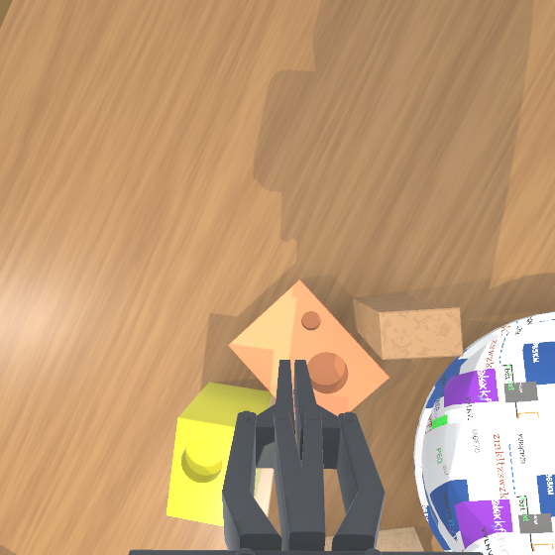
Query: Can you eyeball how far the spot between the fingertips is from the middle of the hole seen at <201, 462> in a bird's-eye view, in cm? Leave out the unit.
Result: 8
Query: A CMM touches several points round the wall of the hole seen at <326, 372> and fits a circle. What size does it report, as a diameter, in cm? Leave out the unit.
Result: 3
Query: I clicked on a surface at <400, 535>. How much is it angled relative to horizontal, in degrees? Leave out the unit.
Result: 90
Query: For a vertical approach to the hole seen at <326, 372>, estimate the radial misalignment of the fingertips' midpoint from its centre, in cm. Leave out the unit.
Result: 3
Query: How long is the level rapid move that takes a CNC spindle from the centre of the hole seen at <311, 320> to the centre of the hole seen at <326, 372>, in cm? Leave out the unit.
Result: 4
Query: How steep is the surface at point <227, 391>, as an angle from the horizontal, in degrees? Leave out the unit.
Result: 90
